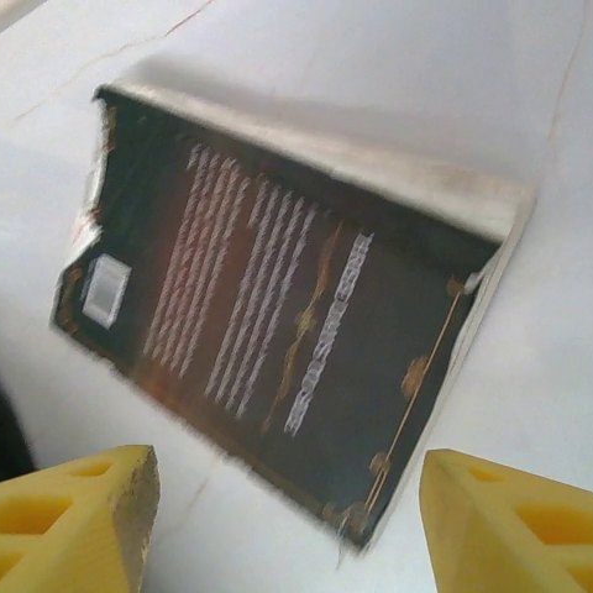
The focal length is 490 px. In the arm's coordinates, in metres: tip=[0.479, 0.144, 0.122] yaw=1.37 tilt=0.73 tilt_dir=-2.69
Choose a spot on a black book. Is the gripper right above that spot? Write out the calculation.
Black book: at (285, 323)
Spot straight below the gripper: (410, 413)
Offset right in the image: about -0.050 m
Offset up in the image: about 0.033 m
Image right, in the arm's axes = (cos(yaw), sin(yaw)) = (cos(1.37), sin(1.37)) = (0.199, 0.980)
Image up, in the arm's axes = (-sin(yaw), cos(yaw)) = (-0.980, 0.199)
Move = offset right * image right + offset up * image up = -0.050 * (0.199, 0.980) + 0.033 * (-0.980, 0.199) = (-0.042, -0.042) m
New position = tip + move = (0.479, 0.144) + (-0.042, -0.042) = (0.437, 0.102) m
Length of the move = sqrt((-0.042)^2 + (-0.042)^2) = 0.059 m
Lined up (within 0.02 m)? 0.059 >= 0.02, so no
